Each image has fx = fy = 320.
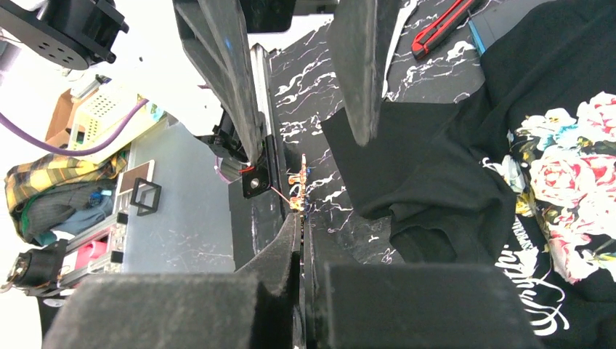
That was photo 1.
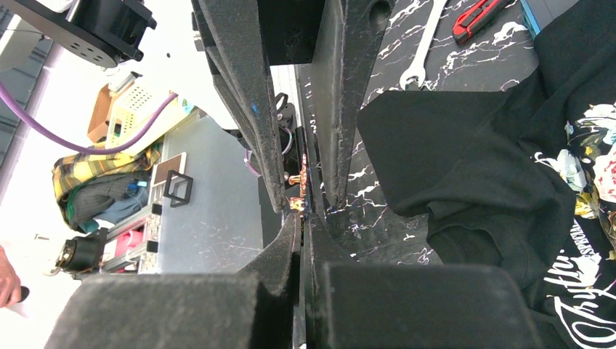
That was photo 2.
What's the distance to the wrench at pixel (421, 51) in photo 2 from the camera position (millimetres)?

526 millimeters

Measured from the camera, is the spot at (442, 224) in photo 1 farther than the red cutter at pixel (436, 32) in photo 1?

No

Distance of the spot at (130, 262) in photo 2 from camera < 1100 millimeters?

Yes

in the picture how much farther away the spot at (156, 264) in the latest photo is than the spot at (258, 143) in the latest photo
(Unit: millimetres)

689 millimeters

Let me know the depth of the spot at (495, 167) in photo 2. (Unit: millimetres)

381 millimeters

